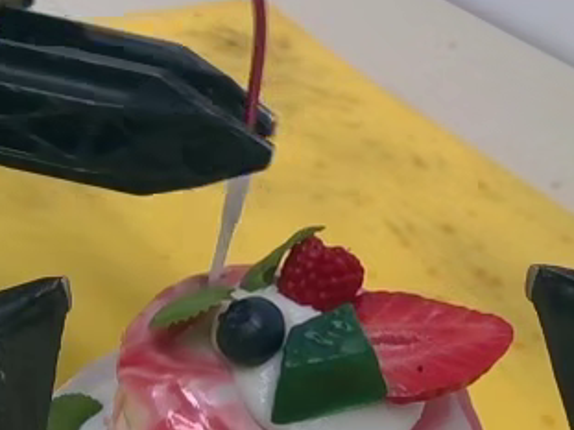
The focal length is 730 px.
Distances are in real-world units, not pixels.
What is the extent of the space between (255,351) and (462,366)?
43mm

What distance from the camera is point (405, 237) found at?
34.4cm

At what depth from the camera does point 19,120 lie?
0.148 metres

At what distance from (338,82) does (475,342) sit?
1.082 feet

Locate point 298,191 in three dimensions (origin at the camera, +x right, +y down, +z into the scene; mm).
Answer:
(5, -11, 350)

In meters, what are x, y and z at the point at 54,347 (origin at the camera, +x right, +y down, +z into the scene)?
(-0.032, 0.018, 0.096)

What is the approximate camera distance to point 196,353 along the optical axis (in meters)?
0.154

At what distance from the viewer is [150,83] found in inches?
5.96

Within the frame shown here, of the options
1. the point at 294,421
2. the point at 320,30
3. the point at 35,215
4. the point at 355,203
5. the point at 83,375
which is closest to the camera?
the point at 294,421

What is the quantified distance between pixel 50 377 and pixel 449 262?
0.868 feet

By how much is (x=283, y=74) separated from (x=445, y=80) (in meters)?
0.147

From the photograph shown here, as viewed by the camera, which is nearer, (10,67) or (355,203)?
(10,67)

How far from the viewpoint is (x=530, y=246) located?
1.210 feet

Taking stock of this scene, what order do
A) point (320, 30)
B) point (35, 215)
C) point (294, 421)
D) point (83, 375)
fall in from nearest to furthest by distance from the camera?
point (294, 421) < point (83, 375) < point (35, 215) < point (320, 30)

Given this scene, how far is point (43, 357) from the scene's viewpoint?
0.091 meters

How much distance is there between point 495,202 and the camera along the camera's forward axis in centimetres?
39.4

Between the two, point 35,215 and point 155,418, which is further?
point 35,215

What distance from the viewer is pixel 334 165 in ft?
1.251

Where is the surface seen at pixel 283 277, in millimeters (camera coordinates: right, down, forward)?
(-1, 14, 161)

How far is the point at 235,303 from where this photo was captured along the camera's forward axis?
154 millimetres

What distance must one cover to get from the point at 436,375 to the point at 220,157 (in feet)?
0.213

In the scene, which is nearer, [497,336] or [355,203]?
[497,336]
